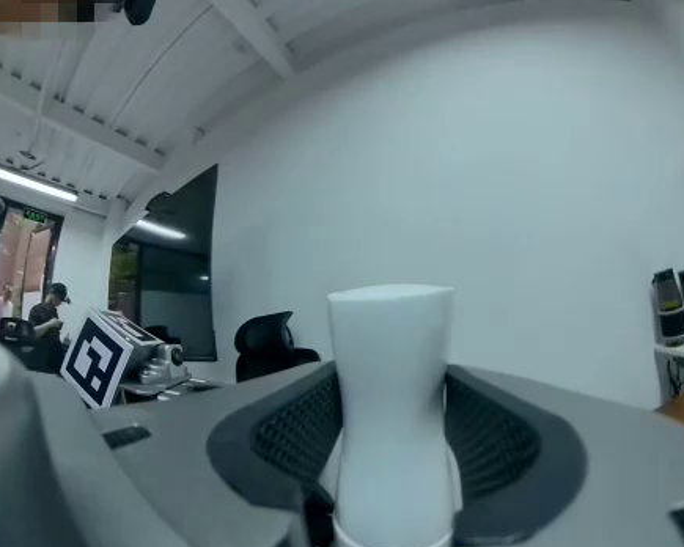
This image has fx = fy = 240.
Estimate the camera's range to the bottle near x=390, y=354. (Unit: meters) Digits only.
0.092
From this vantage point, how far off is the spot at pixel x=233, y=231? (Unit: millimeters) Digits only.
1318
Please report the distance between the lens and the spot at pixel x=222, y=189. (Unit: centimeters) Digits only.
145.5
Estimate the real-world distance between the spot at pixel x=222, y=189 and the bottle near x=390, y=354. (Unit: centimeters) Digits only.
168.2
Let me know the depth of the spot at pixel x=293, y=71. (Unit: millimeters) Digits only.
1286
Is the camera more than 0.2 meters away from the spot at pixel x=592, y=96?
Yes
